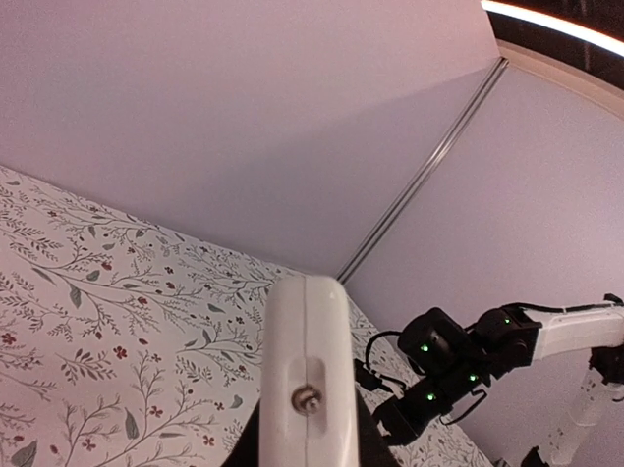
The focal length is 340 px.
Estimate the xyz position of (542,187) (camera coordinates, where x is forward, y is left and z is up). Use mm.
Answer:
(757, -626, 122)

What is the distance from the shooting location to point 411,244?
38.35 inches

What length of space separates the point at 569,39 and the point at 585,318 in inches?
107.74

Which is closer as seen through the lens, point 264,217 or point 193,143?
point 193,143

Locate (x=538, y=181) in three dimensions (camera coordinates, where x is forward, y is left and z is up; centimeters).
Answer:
(76.7, -62.1, 13.9)

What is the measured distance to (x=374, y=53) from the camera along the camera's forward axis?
0.661 meters

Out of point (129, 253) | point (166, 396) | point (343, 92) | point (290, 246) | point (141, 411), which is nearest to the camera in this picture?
point (141, 411)

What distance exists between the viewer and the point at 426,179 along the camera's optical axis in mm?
995

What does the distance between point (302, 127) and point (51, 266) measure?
0.536m

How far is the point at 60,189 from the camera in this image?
1.508 ft

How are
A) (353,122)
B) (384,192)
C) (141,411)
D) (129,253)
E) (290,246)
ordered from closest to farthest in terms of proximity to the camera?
(141,411) → (129,253) → (353,122) → (290,246) → (384,192)

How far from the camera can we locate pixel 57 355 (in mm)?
250

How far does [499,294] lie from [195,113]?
817mm

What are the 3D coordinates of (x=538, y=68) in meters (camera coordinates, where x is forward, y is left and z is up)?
(2.043, -1.827, 1.322)

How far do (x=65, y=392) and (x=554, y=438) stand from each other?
2.294 feet

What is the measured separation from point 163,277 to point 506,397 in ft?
2.697

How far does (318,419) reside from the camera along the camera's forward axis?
0.049m

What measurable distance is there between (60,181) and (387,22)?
727 mm

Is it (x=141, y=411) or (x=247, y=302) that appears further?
(x=247, y=302)

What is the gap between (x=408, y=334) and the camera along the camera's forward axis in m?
0.392

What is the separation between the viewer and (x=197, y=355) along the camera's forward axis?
0.398 meters

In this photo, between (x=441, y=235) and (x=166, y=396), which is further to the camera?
(x=441, y=235)

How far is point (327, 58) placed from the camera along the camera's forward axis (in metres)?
0.613
